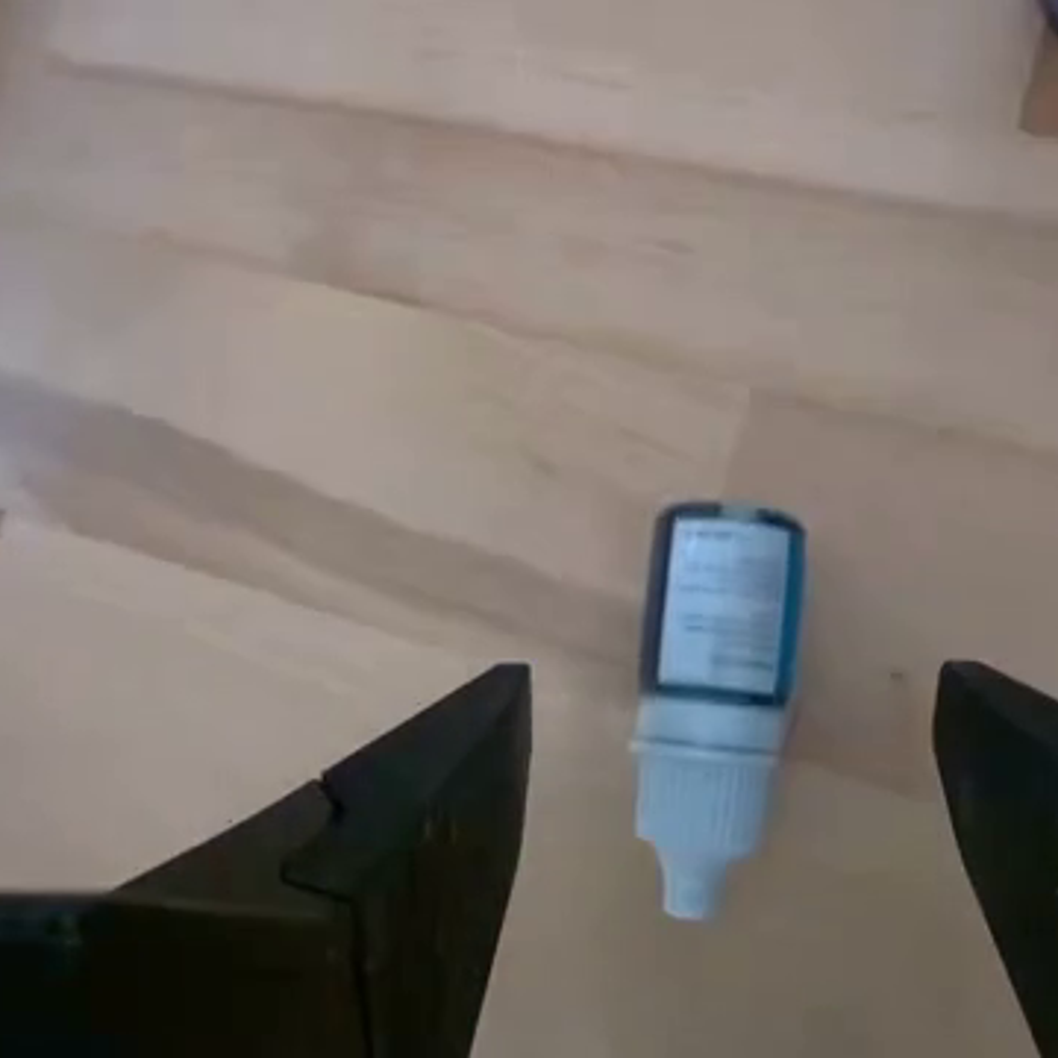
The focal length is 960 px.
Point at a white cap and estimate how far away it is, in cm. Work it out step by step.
Pixel: (703, 803)
Edges: (688, 919), (705, 749)
Span in pixels = sqrt((705 - 688)**2 + (919 - 749)**2) = 171 px
Physical span ~ 2.1 cm
Depth = focal length * physical span / span in pixels = 960 * 2.1 / 171 = 11.8 cm
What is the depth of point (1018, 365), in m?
0.130
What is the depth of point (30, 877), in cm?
13.6
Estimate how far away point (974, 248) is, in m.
0.134
